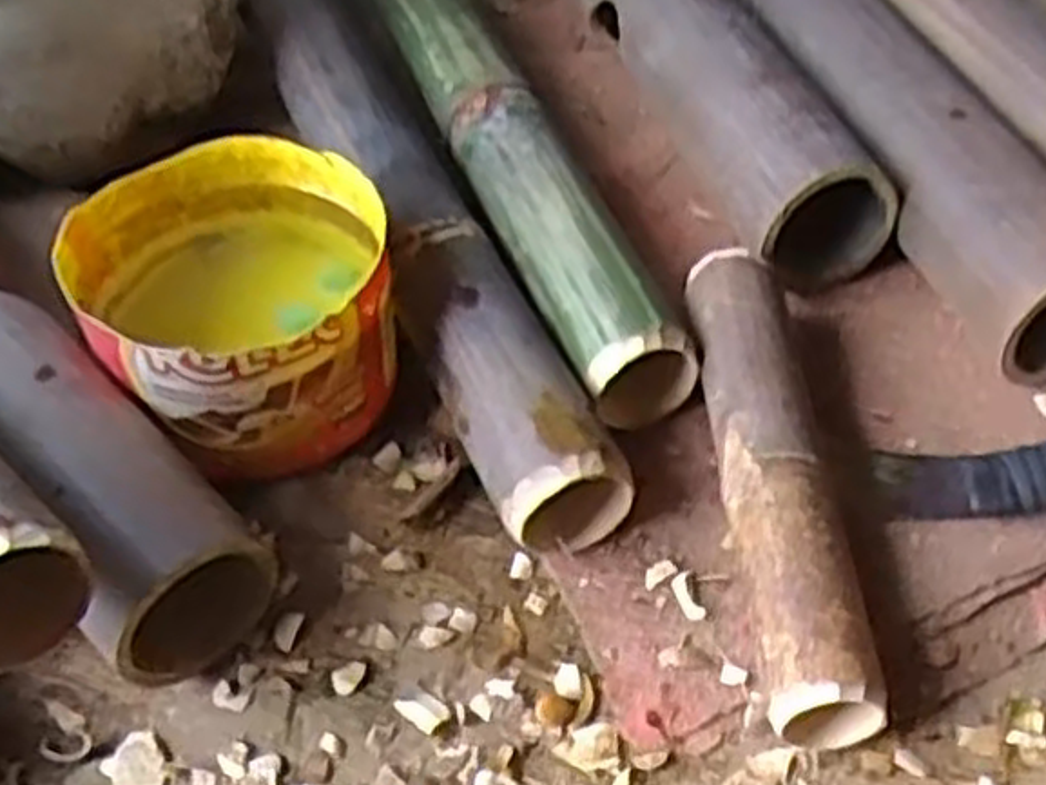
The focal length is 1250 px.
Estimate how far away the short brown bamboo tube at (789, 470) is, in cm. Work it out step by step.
Edges: (727, 247), (835, 749)
Physical size ≈ 24.6 cm
Size in the image = √((835 − 727)² + (749 − 247)²) = 513 px
Distance = focal length × physical size ÷ size in the image = 1250 × 24.6 ÷ 513 = 59.9 cm
